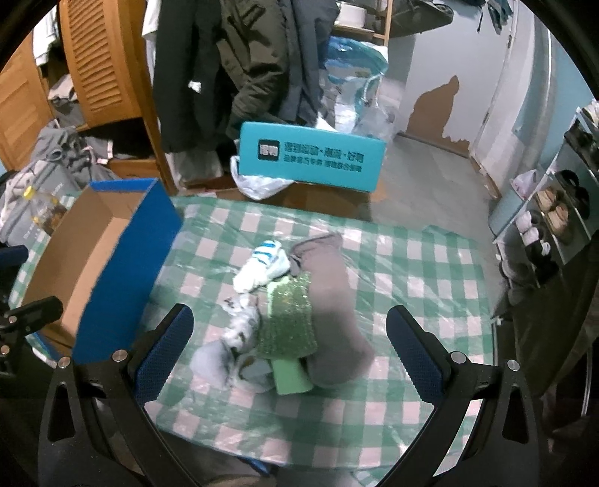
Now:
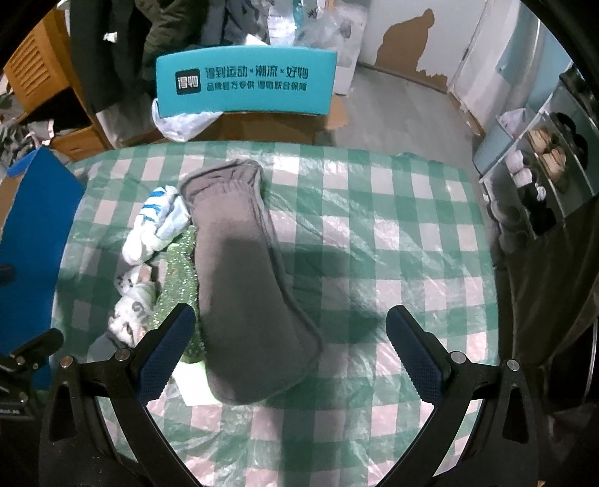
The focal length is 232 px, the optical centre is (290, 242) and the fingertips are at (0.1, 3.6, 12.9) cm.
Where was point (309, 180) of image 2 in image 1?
[367, 248]
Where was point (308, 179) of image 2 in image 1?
[366, 247]
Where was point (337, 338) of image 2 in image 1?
[381, 353]
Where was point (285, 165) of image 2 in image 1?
[352, 235]
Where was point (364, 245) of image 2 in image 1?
[401, 293]
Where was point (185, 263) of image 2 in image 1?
[303, 295]
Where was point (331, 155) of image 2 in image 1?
[382, 231]
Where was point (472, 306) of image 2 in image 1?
[472, 336]
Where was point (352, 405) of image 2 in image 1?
[390, 400]
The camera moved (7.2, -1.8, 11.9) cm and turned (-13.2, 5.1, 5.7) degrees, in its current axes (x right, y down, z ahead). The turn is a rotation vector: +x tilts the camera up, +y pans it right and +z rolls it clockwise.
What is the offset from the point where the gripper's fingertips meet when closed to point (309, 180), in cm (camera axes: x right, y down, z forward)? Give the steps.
Same point in image 1: (367, 248)
Lens distortion: too large to triangulate
Depth ~ 26.5 cm
Right of the camera ~ 2.3 cm
Down from the camera ~ -7.3 cm
From the fingertips = (right, down, depth) - fingertips = (2.3, -7.3, 26.5) - (0.1, 3.6, 12.9) = (2.2, -10.9, 13.6) cm
Would the fingertips close on that exact spot? no
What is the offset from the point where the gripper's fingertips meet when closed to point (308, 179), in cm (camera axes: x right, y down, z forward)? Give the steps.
Same point in image 1: (366, 247)
Lens distortion: too large to triangulate
Depth ~ 26.5 cm
Right of the camera ~ 2.1 cm
Down from the camera ~ -7.4 cm
From the fingertips = (right, down, depth) - fingertips = (2.1, -7.4, 26.5) - (0.1, 3.6, 12.9) = (2.0, -11.0, 13.6) cm
Would the fingertips close on that exact spot? no
